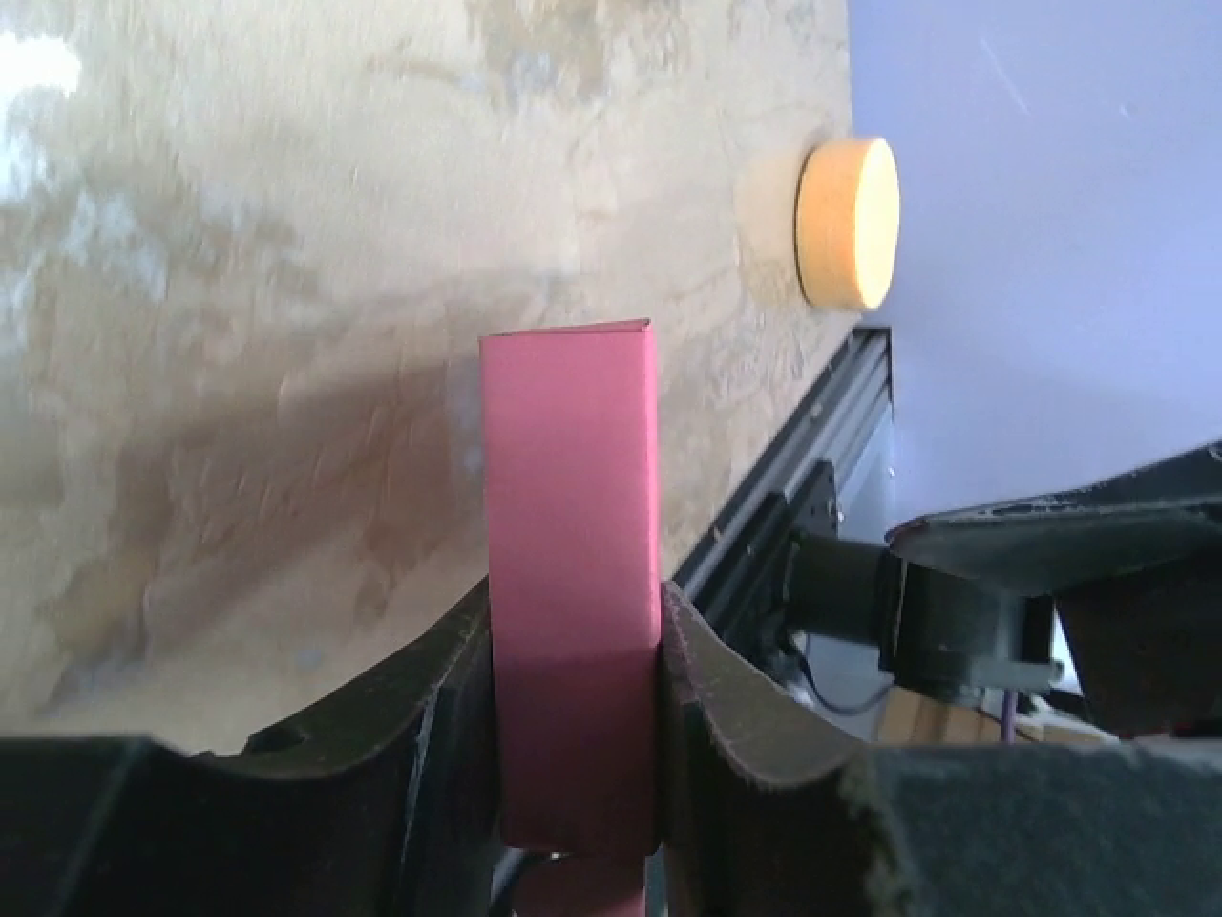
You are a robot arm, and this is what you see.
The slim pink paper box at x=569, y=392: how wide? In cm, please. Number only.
2.4

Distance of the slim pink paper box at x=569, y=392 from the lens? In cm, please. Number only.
10.4

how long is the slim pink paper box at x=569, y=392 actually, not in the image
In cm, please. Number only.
7.7

